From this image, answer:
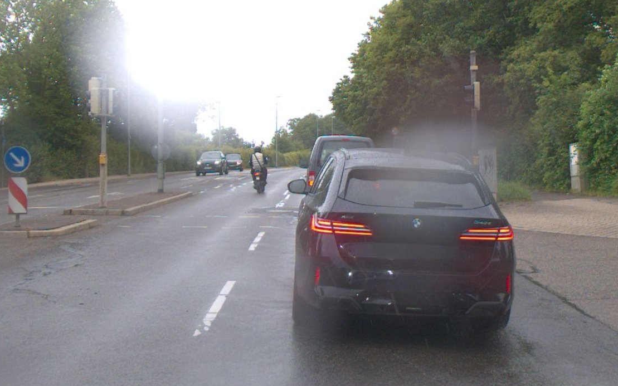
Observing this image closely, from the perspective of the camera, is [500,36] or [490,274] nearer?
[490,274]

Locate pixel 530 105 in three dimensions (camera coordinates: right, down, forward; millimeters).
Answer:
(8824, -3312, 35469)

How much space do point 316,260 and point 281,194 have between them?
53 cm

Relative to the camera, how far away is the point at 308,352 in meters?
6.70

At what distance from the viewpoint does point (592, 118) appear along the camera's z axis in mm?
26173

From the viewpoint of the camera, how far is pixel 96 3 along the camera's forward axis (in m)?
55.7

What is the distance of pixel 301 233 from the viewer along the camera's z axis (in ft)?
22.1

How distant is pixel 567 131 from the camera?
28292 mm

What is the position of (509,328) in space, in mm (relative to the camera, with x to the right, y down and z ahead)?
(1501, 972, 6774)

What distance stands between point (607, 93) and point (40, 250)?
18.2 meters

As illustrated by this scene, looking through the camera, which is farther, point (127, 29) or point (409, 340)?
point (127, 29)

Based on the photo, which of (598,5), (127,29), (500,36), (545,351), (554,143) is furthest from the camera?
(127,29)

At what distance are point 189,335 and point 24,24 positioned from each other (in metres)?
53.7

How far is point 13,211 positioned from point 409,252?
10116 millimetres

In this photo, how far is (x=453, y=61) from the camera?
38427mm

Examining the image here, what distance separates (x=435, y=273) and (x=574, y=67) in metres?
26.4

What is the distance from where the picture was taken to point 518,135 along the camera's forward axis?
1345 inches

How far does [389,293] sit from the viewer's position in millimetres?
6707

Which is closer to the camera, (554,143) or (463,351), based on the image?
(463,351)

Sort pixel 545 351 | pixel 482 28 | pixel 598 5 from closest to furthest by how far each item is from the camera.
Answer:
1. pixel 545 351
2. pixel 598 5
3. pixel 482 28

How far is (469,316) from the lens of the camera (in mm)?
6682

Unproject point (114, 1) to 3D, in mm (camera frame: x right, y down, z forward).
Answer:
(-12059, -11337, 55588)

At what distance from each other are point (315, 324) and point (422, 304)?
801 millimetres
